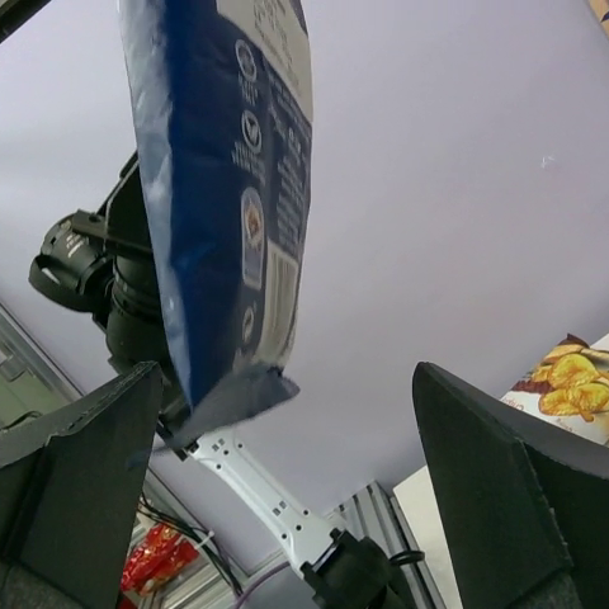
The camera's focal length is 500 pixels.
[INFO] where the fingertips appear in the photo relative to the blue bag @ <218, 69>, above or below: below
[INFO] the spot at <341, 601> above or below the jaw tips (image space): below
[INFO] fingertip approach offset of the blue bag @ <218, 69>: 38 millimetres
